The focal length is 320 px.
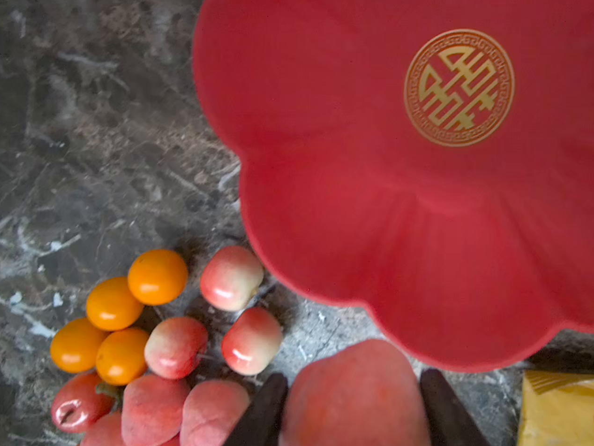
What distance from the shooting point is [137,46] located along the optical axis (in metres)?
0.230

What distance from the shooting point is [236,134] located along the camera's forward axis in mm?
160

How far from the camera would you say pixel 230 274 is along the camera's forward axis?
19.2cm

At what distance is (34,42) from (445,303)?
12.54 inches

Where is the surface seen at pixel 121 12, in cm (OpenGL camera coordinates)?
(-11.4, 13.1, -23.0)

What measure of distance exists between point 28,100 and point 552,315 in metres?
0.356

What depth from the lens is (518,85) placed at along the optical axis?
0.496 ft

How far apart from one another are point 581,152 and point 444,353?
4.77 inches

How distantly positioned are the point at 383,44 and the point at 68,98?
0.224 meters

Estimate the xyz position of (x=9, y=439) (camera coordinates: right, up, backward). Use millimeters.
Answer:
(-234, -167, -320)

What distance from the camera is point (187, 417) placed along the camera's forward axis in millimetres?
207

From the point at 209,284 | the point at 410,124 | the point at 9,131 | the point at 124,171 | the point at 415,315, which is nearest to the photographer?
the point at 415,315

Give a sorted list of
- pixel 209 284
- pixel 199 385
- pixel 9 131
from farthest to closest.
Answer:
pixel 9 131 → pixel 199 385 → pixel 209 284

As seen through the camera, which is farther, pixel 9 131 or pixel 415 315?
pixel 9 131

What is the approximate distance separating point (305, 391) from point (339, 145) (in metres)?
0.133

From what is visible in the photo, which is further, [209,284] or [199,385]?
[199,385]

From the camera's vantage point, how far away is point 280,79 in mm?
173

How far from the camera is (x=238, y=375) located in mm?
238

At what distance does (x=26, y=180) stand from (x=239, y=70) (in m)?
0.207

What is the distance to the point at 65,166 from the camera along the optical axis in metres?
0.262

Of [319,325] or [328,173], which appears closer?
[328,173]

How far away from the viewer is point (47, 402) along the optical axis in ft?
0.985

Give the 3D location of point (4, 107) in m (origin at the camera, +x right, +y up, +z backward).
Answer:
(-0.210, 0.081, -0.273)
